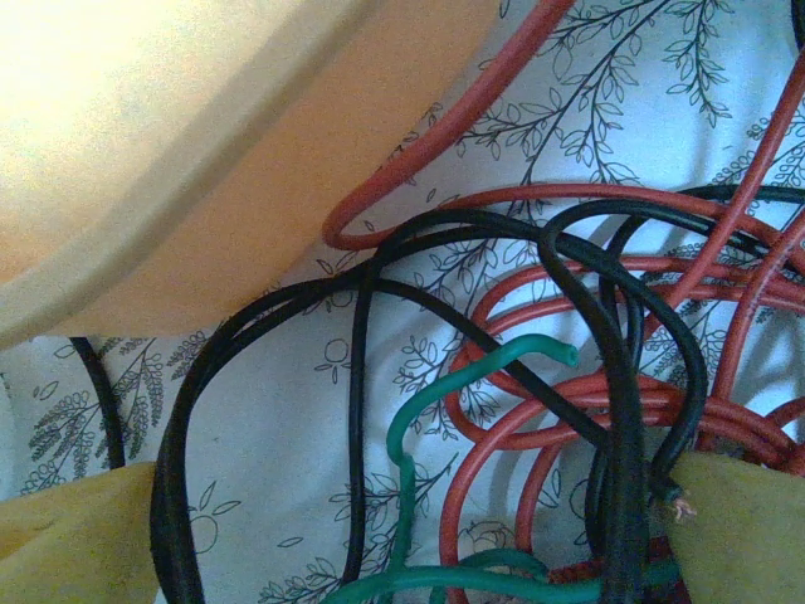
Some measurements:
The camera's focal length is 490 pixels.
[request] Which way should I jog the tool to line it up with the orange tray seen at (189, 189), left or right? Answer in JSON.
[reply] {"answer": "left"}
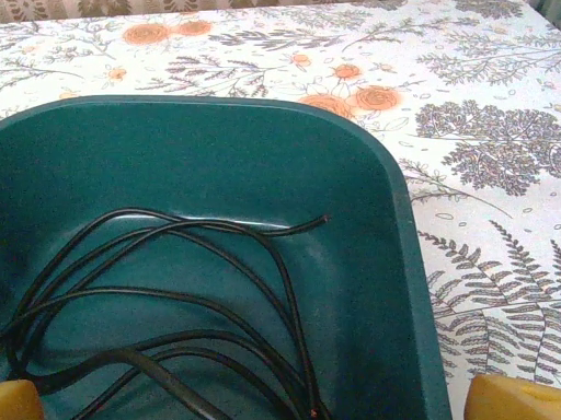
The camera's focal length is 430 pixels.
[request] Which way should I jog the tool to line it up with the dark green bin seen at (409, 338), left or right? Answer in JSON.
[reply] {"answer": "right"}
